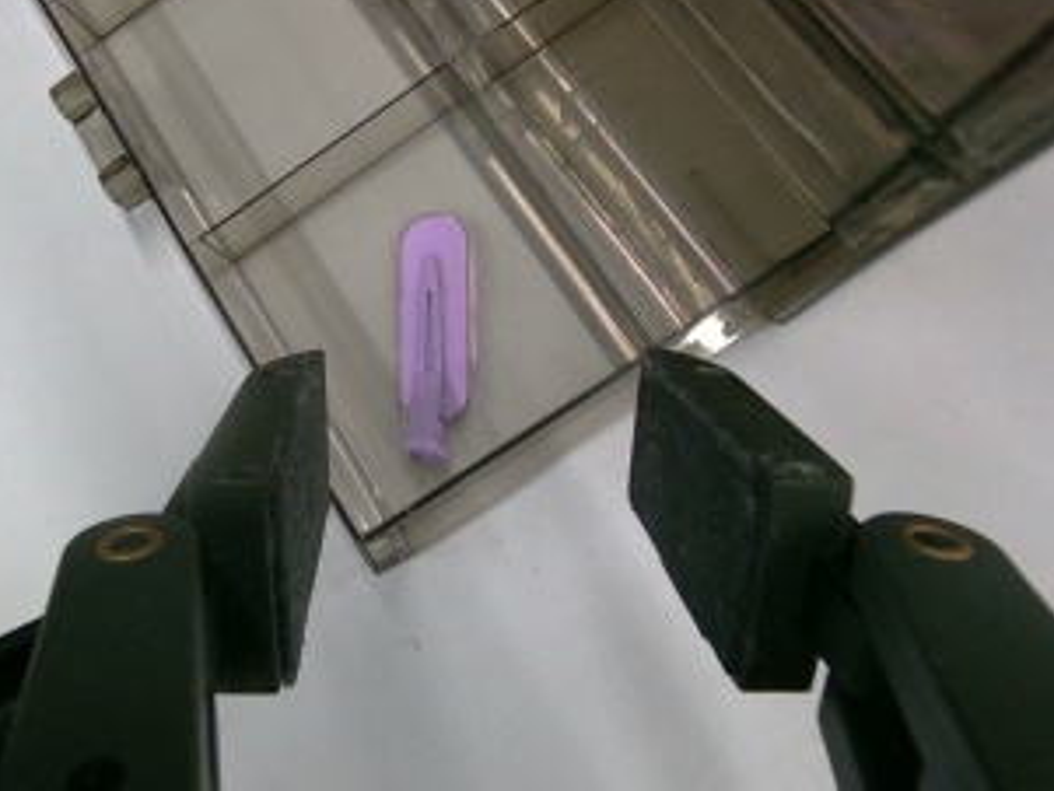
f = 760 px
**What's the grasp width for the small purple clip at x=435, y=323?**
16 millimetres

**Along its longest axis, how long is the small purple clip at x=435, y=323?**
54 millimetres

